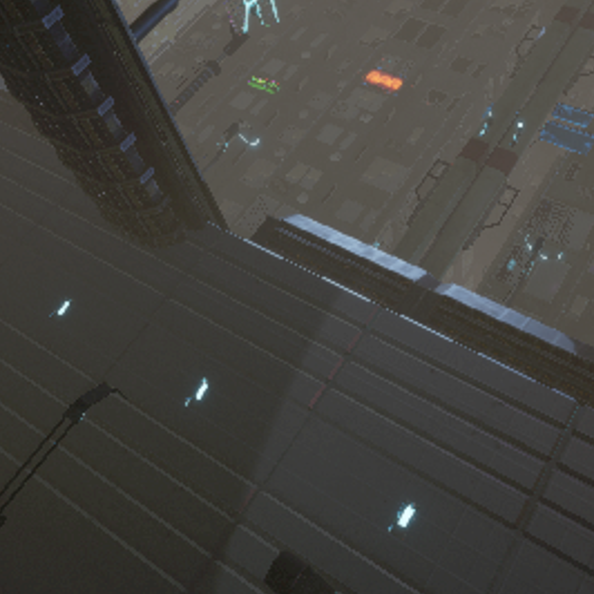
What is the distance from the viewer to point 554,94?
94.4 feet

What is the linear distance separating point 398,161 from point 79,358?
70.9 ft

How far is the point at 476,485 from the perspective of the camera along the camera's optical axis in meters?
17.4

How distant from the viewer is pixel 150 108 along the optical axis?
1953cm

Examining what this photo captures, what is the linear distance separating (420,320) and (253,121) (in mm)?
22245

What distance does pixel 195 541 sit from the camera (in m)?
18.5

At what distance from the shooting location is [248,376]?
2039 cm

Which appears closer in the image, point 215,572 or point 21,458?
point 215,572

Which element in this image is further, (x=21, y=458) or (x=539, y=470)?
(x=21, y=458)

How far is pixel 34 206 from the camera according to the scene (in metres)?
25.3

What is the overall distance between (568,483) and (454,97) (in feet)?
90.2

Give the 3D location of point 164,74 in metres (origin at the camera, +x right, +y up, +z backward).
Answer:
(-7.78, 13.31, -42.74)

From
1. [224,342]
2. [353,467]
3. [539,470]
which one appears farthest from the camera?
[224,342]

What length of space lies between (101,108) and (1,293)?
28.8ft

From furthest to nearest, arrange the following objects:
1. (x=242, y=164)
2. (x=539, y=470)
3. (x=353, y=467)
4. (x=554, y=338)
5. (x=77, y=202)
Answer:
(x=242, y=164), (x=77, y=202), (x=554, y=338), (x=353, y=467), (x=539, y=470)

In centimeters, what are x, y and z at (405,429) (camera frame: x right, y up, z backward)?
(285, -339, -1849)

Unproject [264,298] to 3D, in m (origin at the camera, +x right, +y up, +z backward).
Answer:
(-0.89, 0.02, -21.42)

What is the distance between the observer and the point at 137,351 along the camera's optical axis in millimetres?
21686

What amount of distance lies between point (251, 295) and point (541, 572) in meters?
10.8

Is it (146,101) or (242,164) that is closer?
(146,101)

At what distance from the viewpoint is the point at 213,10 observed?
45.1 m

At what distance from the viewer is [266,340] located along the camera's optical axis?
2068 cm

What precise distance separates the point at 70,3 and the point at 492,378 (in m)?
13.6
